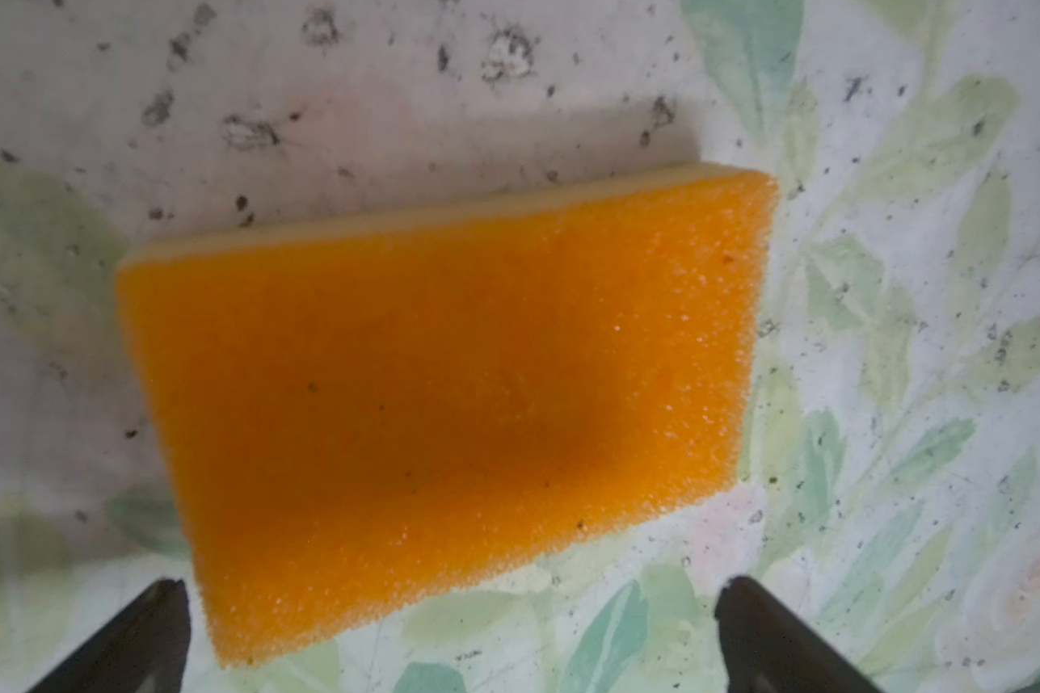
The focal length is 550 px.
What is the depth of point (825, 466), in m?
0.173
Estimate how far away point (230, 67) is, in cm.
8.7
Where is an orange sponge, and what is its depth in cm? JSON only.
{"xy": [446, 390], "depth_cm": 9.4}
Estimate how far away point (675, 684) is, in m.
0.182
